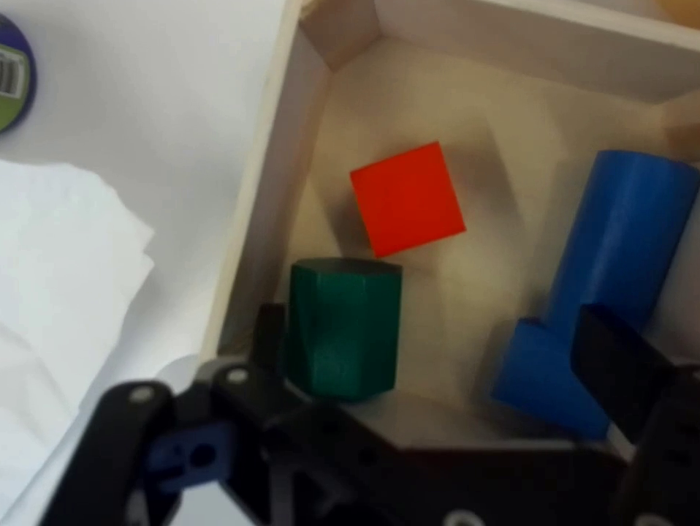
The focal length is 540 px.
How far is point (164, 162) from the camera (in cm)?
22.4
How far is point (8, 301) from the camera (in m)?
0.24
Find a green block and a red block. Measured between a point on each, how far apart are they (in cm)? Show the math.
Green block: at (343, 329), depth: about 17.1 cm
Red block: at (408, 199), depth: about 17.5 cm
Gap in the image plane: about 4.7 cm
Depth gap = 17.5 - 17.1 = 0.4 cm
Total distance = sqrt(gap in the image plane^2 + depth gap^2) = sqrt(4.7^2 + 0.4^2) = 4.7 cm
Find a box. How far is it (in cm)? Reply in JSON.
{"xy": [512, 44], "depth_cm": 16.8}
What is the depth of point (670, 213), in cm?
16.9
